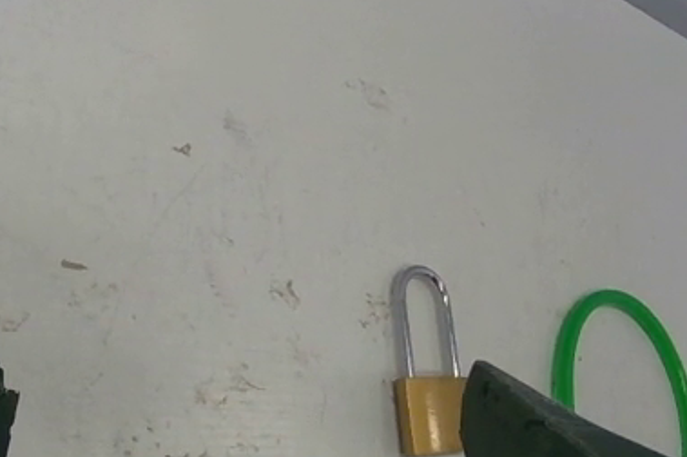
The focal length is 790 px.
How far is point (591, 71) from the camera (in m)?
0.686
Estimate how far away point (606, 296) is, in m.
0.607
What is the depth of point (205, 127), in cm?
42.6
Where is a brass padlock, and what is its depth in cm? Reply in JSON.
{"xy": [426, 396], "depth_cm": 45.9}
